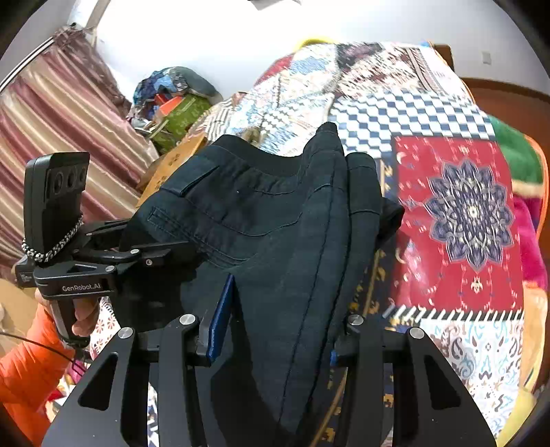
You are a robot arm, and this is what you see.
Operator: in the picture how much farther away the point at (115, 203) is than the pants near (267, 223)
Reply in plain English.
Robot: It's 1222 mm deeper.
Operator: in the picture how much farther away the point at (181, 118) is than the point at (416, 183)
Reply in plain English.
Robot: It's 1222 mm deeper.
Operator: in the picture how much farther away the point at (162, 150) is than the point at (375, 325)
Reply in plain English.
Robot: It's 1617 mm deeper.
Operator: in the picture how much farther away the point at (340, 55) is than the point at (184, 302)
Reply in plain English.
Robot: It's 282 mm deeper.
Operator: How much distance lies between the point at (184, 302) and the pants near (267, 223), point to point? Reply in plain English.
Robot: They're about 96 mm apart.
